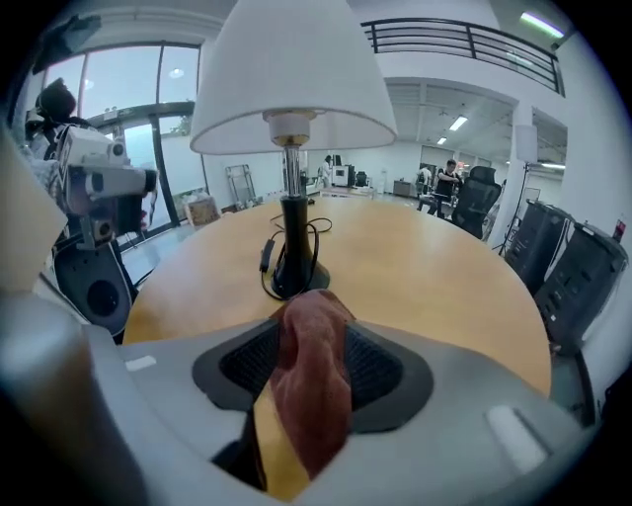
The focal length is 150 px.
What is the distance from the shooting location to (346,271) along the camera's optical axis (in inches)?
10.17

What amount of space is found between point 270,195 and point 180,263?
4.10 metres

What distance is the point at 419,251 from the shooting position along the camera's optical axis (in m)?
0.31

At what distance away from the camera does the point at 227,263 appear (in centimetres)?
28.1

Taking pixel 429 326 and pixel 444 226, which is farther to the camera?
pixel 444 226

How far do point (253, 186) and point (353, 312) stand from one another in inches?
161.96

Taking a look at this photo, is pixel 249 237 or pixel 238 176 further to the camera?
pixel 238 176

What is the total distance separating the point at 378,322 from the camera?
169 mm

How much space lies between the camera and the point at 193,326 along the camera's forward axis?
156 mm

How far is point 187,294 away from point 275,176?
4.53m

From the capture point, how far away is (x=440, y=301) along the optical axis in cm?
18.2

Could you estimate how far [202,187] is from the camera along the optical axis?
2811mm

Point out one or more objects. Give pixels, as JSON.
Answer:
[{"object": "cloth", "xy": [314, 386]}]

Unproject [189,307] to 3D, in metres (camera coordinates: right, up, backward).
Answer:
(-0.193, -0.091, -0.181)

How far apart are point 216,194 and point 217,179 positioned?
0.34 meters

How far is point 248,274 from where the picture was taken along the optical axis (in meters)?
0.25

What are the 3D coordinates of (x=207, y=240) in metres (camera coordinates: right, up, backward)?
(-0.303, 0.023, -0.373)

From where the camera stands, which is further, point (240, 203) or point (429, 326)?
point (240, 203)
